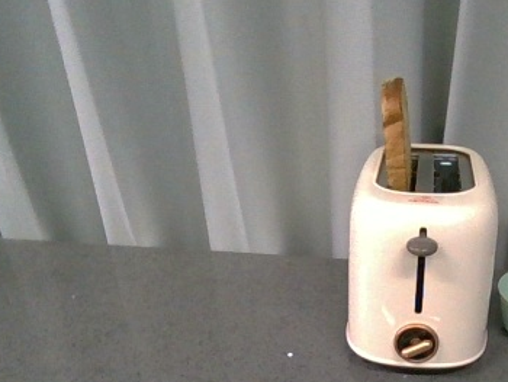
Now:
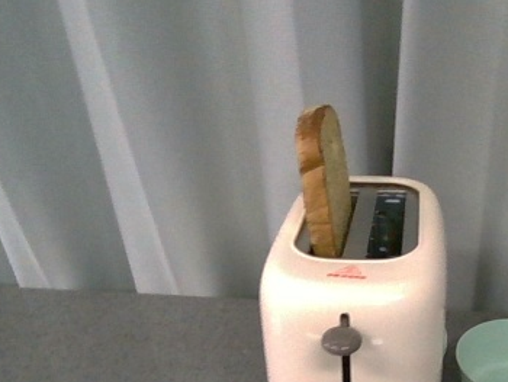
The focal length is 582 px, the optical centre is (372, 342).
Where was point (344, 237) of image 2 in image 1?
[412, 184]
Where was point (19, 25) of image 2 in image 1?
[138, 16]
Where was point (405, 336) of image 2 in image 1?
[468, 249]
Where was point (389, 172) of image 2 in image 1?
[442, 142]
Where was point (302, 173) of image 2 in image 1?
[384, 127]
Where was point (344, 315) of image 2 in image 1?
[423, 229]
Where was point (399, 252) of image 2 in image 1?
[462, 190]
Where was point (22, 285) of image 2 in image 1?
[111, 243]
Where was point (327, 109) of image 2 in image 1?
[401, 81]
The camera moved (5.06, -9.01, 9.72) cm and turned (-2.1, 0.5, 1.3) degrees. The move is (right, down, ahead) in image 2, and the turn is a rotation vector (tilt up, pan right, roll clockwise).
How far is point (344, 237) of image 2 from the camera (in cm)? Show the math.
In image 1: (412, 184)
Lens distortion: small
With the camera's turn undone = (412, 184) rotated by (2.1, -0.5, -1.3) degrees = (403, 160)
Shift in y = 160 − 237 = -77 px
Pixels from centre = 160 − 342 = -182 px
Depth = (focal length × move down − pixels from centre × move ahead) / shift = (582 × (-9.01) − (-182) × 9.72) / (-77) = (-5243.82 − (-1769.04)) / (-77) = -3474.78 / (-77) = 45.1 cm
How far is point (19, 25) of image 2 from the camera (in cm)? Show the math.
In image 1: (138, 16)
Lens distortion: small
With the camera's turn undone = (138, 16) rotated by (2.1, -0.5, -1.3) degrees = (119, -8)
Shift in x = 119 − 19 = 100 px
Pixels from centre = 119 − 372 = -253 px
Depth = (focal length × move right − pixels from centre × move ahead) / shift = (582 × 5.06 − (-253) × 9.72) / 100 = (2944.92 − (-2459.16)) / 100 = 5404.08 / 100 = 54.0 cm
